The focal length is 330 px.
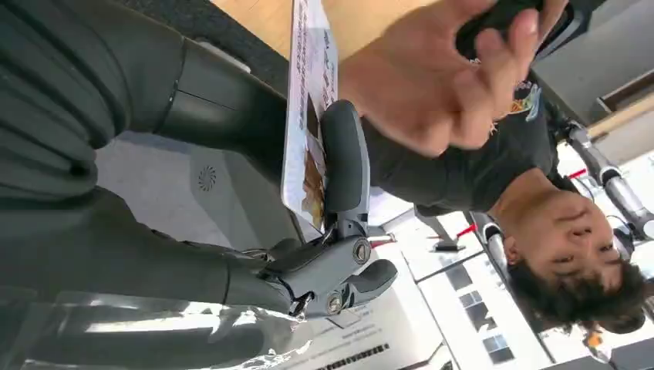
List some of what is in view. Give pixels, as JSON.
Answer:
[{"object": "printed card", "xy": [308, 100]}]

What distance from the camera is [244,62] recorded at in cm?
135.3
